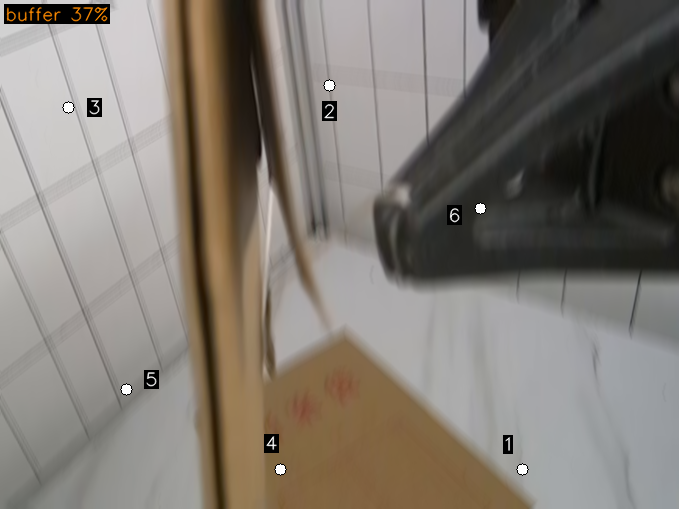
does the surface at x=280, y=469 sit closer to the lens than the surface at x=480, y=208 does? no
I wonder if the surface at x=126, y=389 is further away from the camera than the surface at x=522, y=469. yes
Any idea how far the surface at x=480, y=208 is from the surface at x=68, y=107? 578 mm
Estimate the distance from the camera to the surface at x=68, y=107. 578 mm
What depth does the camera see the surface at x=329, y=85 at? 889 mm
